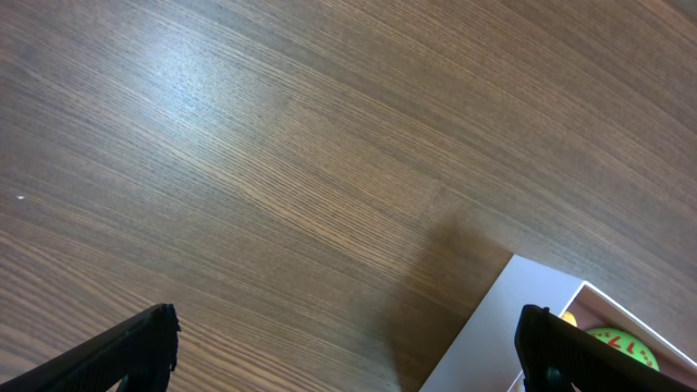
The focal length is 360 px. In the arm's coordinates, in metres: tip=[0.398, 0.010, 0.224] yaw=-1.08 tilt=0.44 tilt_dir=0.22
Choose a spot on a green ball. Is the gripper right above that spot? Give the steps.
Green ball: at (625, 342)
Going straight down, the gripper lands at: (316, 224)
Error right in the picture ≈ 0.288 m
Error up in the picture ≈ -0.108 m
Picture right, in the arm's axes = (cos(yaw), sin(yaw)) = (cos(-1.08), sin(-1.08)) = (0.471, -0.882)
Picture up, in the arm's axes = (-sin(yaw), cos(yaw)) = (0.882, 0.471)
Move = error right × picture right + error up × picture up = 0.288 × (0.471, -0.882) + (-0.108) × (0.882, 0.471) = (0.040, -0.305) m
New position = tip + move = (0.398, 0.010) + (0.040, -0.305) = (0.438, -0.295) m
Distance to move = √(0.040² + (-0.305)²) = 0.308 m
Lined up (within 0.02 m)? 0.308 ≥ 0.02, so no
